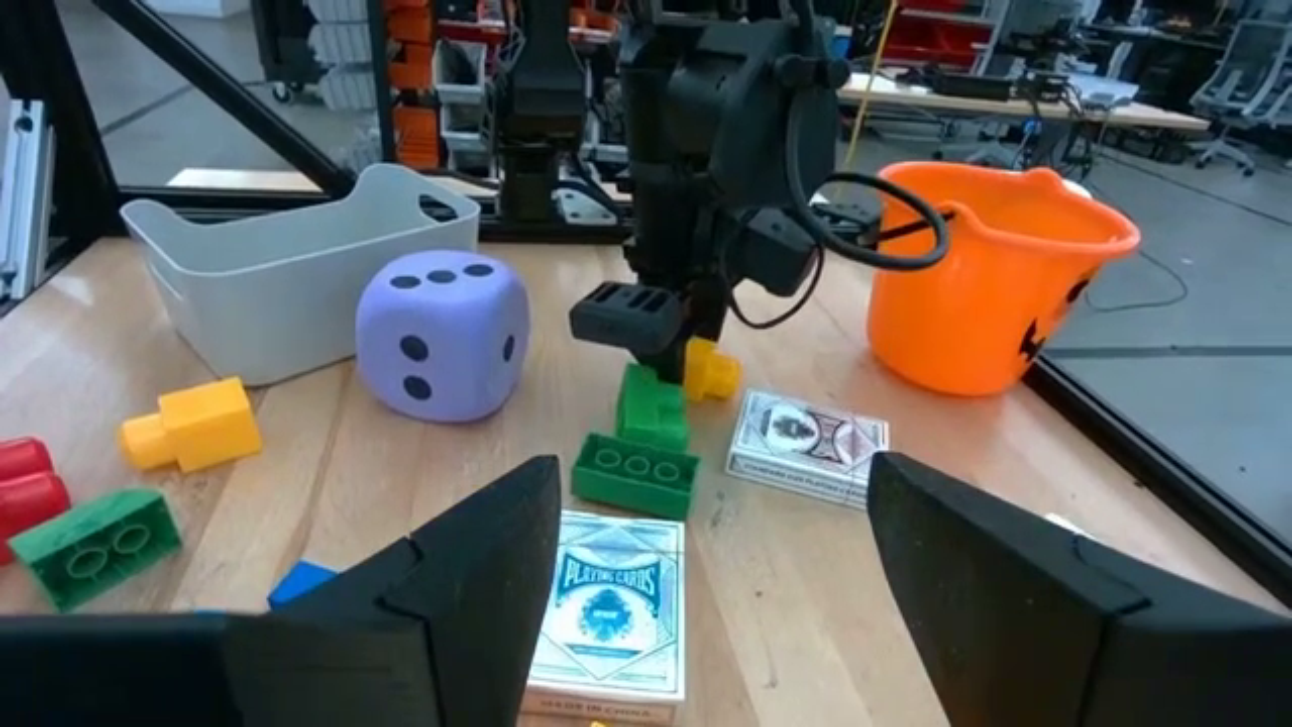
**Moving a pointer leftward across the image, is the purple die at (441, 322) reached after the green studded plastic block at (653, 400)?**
yes

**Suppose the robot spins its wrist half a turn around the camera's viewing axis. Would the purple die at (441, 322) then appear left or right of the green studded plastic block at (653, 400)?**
right

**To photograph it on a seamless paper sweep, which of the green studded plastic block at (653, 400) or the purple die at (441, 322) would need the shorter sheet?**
the green studded plastic block

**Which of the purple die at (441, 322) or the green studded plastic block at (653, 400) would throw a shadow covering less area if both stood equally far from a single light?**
the green studded plastic block

